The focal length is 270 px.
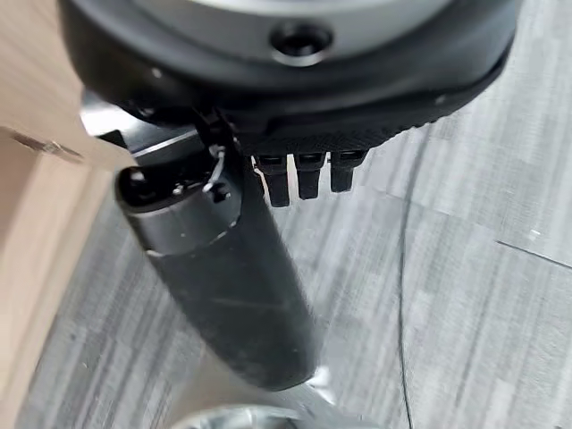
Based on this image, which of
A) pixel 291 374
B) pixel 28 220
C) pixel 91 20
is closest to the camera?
pixel 91 20

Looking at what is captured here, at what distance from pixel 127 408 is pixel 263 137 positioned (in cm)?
59.1

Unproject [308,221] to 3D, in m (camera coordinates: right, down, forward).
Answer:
(0.048, -0.004, 0.544)

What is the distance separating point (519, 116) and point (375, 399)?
63.2cm

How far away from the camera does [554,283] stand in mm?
516

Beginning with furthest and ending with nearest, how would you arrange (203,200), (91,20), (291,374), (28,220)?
(28,220) > (291,374) > (203,200) > (91,20)

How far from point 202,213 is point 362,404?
23.12 inches

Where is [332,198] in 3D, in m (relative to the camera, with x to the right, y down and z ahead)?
(0.096, -0.050, 0.547)

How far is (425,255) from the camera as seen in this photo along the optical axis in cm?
52.9

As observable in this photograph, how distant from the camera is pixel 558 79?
0.55m

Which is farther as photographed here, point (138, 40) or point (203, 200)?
point (203, 200)

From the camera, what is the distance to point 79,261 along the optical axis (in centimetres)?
50.6

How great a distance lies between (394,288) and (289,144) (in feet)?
1.73

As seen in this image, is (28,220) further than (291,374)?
Yes

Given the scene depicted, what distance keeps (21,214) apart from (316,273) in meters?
0.52

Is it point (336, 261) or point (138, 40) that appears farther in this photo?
point (336, 261)

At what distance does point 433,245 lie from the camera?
20.88 inches

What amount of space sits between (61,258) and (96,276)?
0.203 ft

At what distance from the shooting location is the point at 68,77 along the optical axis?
0.30m

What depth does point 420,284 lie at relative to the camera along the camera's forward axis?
524mm

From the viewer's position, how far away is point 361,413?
508 mm

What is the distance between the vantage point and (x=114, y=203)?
20.23 inches

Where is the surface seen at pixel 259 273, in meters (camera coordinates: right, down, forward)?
(-0.007, 0.015, 0.079)
